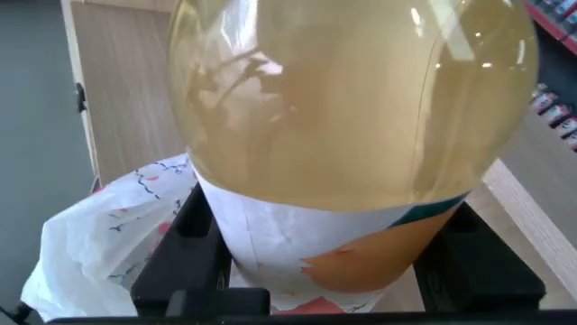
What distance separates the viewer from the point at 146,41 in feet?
1.791

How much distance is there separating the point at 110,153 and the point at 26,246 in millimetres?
730

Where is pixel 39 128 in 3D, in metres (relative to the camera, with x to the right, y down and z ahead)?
(-0.894, -0.114, 1.052)

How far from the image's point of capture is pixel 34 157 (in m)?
0.990

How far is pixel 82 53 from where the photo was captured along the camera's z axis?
46.8cm

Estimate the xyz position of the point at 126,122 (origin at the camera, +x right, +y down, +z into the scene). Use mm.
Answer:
(-238, -57, 435)

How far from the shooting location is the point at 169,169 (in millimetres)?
287

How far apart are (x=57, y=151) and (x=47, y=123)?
0.442ft

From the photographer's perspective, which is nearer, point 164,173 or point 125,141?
point 164,173

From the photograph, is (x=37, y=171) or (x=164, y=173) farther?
(x=37, y=171)

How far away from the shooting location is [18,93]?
3.588ft

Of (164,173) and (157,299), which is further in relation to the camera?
(164,173)

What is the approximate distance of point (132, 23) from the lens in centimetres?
55.5

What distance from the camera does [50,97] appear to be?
1.140 meters

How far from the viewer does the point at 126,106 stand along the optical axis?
44.9cm

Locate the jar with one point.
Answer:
(351, 117)

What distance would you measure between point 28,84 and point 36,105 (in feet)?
0.359
